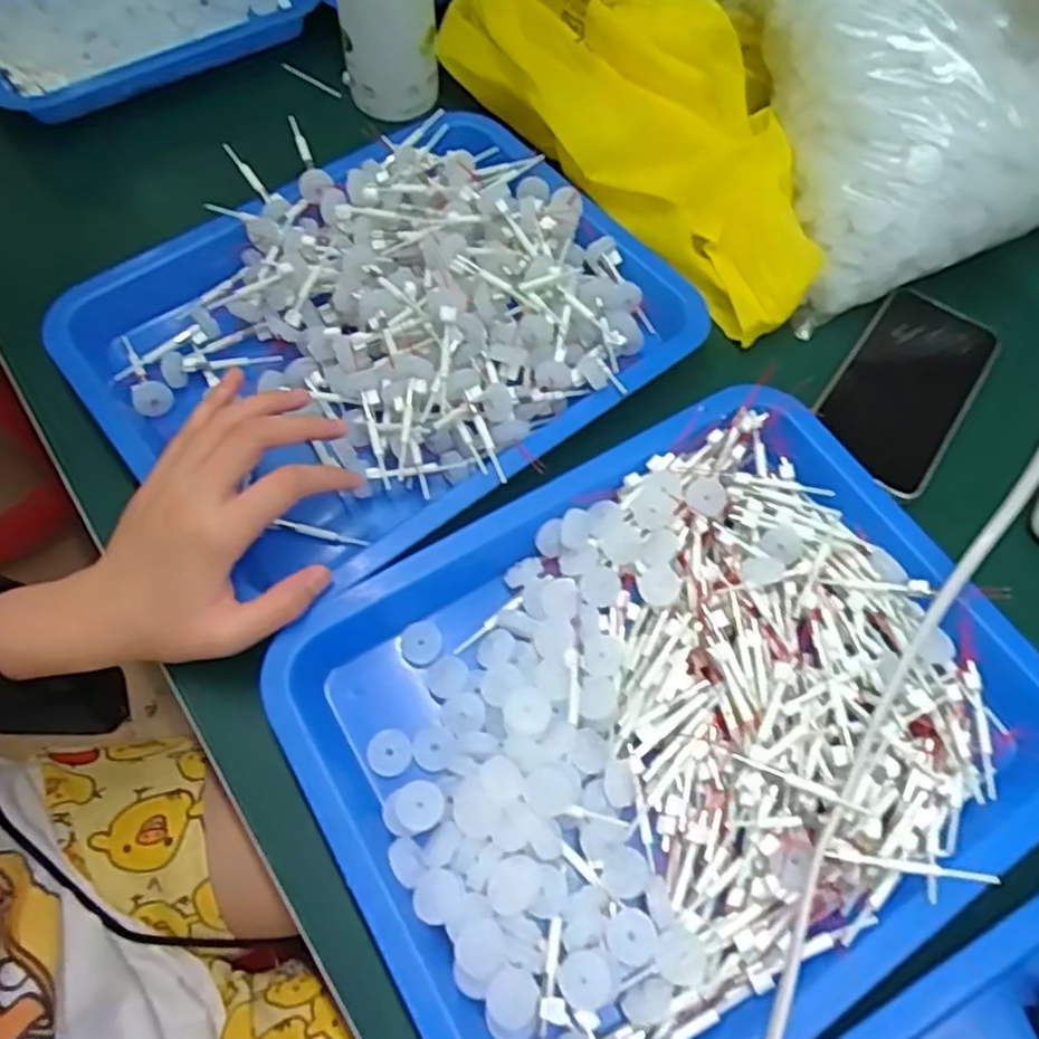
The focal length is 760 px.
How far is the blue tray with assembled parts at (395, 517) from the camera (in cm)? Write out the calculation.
Opposite edges: (103, 435), (520, 143)
Actual size ≈ 30.6 cm
Size in the image = sqrt((520 - 103)^2 + (435 - 143)^2) = 509 px
Distance from the camera = focal length * actual size / size in the image = 760 * 30.6 / 509 = 45.7 cm
